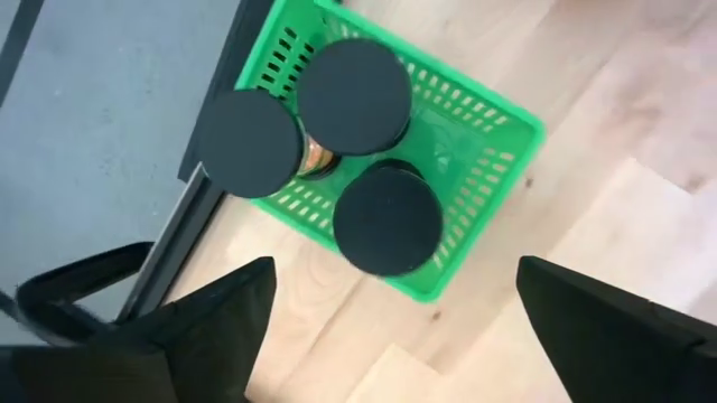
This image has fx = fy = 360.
Operator: Estimate the straight-line distance from the gripper tips to the green tray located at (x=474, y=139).
Robot: The green tray is 0.151 meters away.
